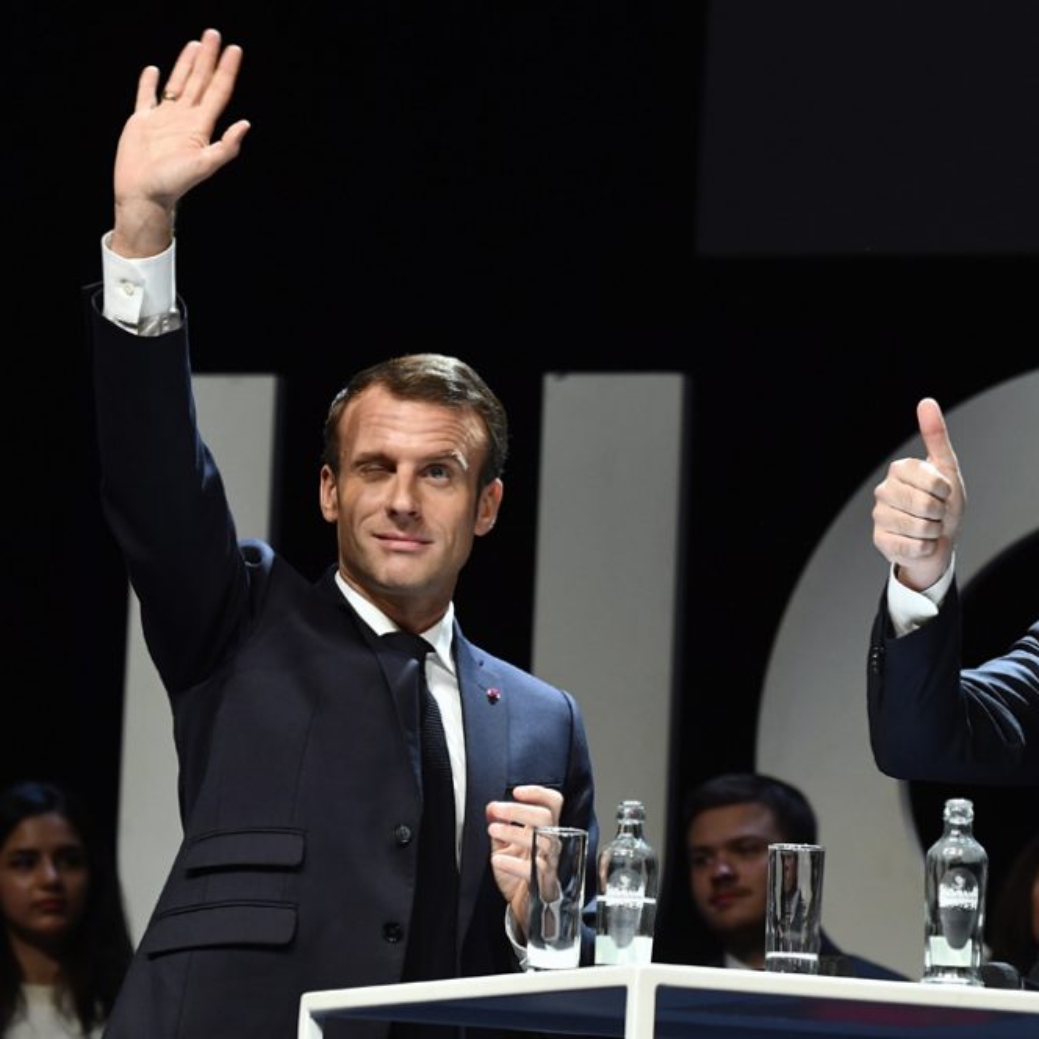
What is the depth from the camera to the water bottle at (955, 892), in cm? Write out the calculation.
Edge pixels: (959, 797), (950, 984)
Real span parallel to the image plane ≈ 21.7 cm
Span in the image = sqrt((959 - 950)^2 + (984 - 797)^2) = 187 px
Focal length ≈ 4980 px
Distance = focal length * real span / span in the image = 4980 * 21.7 / 187 = 577.9 cm
